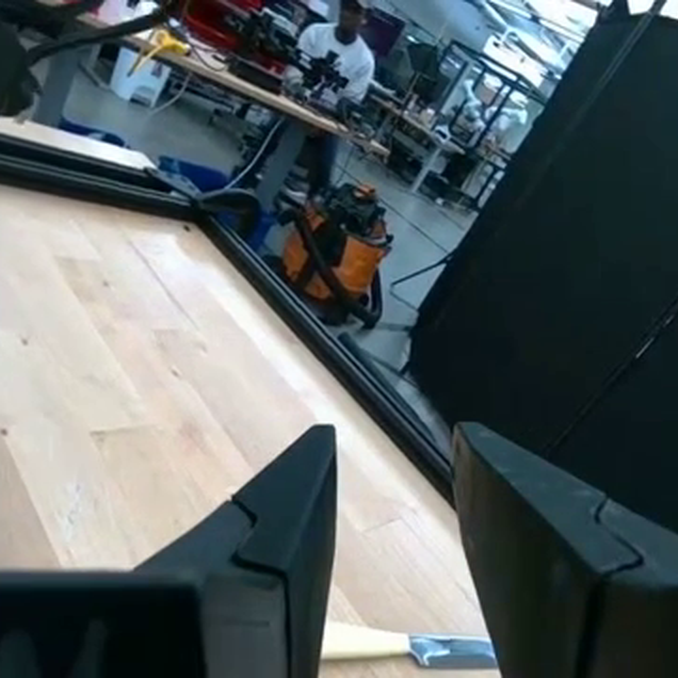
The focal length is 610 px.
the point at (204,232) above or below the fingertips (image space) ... above
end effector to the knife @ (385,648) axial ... 6.0 inches
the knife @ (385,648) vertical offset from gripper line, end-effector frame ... down by 8.4 inches
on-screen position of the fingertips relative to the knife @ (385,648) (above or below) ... above
